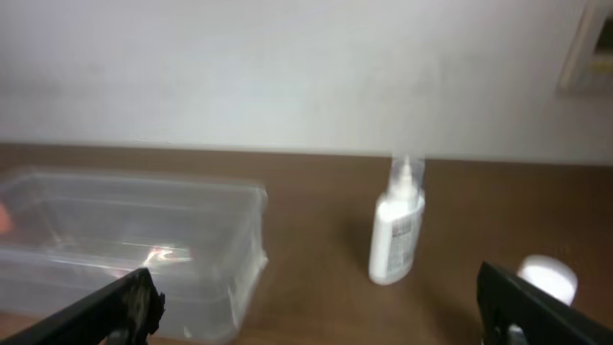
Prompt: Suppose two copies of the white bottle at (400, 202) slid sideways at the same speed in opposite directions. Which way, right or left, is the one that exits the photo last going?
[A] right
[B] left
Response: B

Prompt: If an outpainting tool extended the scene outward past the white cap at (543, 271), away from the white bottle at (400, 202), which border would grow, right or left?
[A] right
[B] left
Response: A

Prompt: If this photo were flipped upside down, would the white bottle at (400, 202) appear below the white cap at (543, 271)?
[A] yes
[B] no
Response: A

